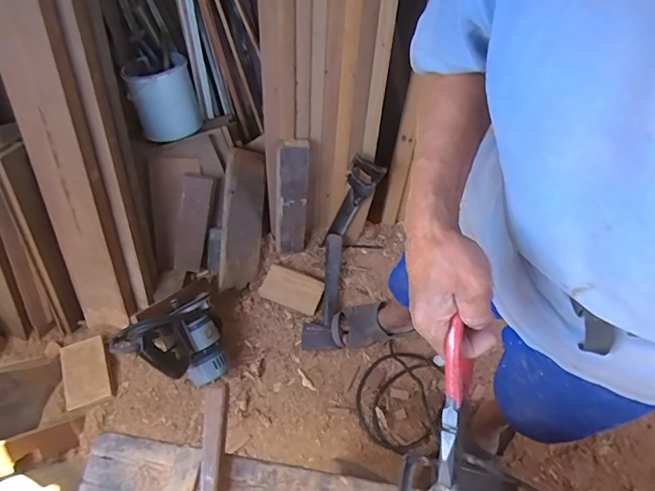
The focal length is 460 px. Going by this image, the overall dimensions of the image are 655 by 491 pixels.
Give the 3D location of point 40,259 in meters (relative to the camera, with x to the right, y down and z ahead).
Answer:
(-0.669, 0.032, 1.051)

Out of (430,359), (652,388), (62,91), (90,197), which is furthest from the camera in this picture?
(430,359)

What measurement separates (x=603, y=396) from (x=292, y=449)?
73.1cm

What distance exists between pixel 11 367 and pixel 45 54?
668mm

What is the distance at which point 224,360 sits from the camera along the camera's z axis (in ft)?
3.674

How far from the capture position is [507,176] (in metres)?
0.400

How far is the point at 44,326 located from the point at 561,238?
1.234 m

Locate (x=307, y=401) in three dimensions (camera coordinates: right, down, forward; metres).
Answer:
(-0.051, 0.405, 1.190)

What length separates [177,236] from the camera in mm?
1241

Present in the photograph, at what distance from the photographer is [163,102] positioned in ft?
3.980

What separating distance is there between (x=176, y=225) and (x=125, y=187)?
165mm

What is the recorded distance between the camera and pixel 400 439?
1.167m

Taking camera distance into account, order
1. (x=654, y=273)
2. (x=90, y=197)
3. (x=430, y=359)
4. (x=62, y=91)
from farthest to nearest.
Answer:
(x=430, y=359) → (x=90, y=197) → (x=62, y=91) → (x=654, y=273)

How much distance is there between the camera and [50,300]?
1.128 m

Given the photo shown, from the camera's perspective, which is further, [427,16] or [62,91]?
[62,91]

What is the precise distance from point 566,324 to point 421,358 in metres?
0.787

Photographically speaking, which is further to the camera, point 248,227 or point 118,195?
point 248,227

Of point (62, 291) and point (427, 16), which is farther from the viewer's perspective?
point (62, 291)

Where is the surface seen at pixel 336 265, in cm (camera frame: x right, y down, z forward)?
(2.4, 5.6, 130.4)

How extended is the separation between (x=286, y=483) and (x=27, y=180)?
2.615 ft

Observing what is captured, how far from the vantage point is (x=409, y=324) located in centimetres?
123.7

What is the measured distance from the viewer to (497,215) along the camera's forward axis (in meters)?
0.549

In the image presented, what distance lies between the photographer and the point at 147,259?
123.5 centimetres
